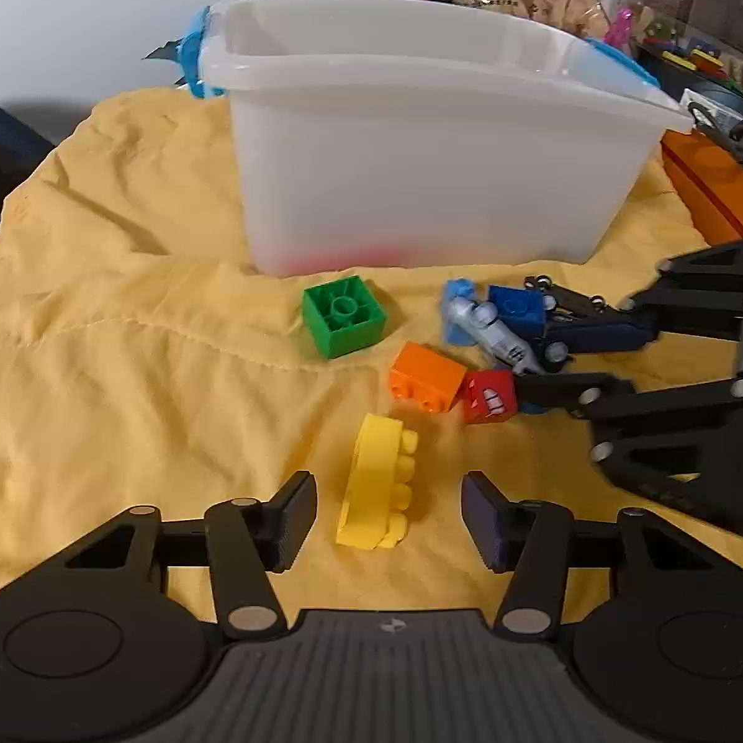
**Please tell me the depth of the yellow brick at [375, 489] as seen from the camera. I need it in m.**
roughly 0.172 m

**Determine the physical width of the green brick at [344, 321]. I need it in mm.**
roughly 39 mm

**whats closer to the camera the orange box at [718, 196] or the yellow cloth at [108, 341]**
the yellow cloth

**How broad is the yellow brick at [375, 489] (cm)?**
roughly 2.6 cm

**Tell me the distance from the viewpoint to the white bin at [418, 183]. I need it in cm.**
roughly 22.9 cm

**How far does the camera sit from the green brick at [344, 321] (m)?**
roughly 0.230 m

